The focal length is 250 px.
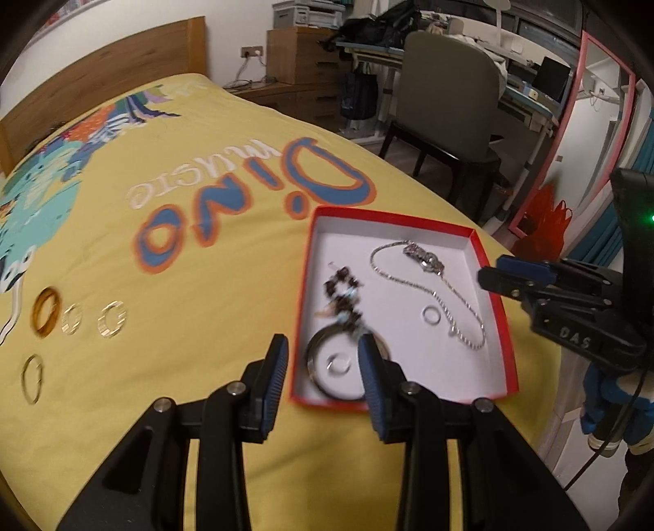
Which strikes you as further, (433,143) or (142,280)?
(433,143)

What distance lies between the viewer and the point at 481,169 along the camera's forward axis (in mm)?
779

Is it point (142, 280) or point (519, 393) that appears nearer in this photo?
point (519, 393)

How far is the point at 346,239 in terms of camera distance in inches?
11.64

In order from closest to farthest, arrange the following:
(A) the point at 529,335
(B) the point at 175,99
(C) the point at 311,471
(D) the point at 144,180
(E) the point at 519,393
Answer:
(C) the point at 311,471 < (E) the point at 519,393 < (A) the point at 529,335 < (D) the point at 144,180 < (B) the point at 175,99

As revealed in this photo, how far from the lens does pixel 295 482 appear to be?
146mm

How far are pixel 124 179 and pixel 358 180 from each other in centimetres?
46.8

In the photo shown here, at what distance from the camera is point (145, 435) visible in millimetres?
50

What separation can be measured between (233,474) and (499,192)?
1.45 m

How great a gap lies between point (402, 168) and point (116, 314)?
1562mm

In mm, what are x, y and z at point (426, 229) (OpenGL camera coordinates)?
(125, 56, -285)

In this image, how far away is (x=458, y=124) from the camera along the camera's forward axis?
65.6 centimetres

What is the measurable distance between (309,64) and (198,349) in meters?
1.69

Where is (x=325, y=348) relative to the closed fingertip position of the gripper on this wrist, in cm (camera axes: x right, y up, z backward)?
(0.2, -3.1, -8.7)

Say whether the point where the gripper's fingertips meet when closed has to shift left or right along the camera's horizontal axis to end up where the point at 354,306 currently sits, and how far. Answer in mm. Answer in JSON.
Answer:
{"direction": "right", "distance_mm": 28}

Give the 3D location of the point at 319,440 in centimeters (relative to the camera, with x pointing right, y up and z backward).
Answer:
(-0.3, -13.2, -17.0)

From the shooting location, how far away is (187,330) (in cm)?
21.1

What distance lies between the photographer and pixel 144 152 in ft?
1.45

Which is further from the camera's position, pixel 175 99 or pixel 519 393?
pixel 175 99

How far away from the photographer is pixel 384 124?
1.56 m

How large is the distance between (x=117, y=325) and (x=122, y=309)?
1.9 cm

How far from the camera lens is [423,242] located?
0.30 meters

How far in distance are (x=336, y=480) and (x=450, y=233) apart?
29.4 cm

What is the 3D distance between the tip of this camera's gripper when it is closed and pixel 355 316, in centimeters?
9.6

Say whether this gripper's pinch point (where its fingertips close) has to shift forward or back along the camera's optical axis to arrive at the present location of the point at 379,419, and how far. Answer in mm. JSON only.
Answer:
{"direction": "back", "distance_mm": 58}

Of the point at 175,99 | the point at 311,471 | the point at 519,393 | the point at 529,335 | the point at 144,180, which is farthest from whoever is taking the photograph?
the point at 175,99

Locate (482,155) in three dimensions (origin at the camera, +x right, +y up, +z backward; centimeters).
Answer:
(58.0, 43.8, -70.9)
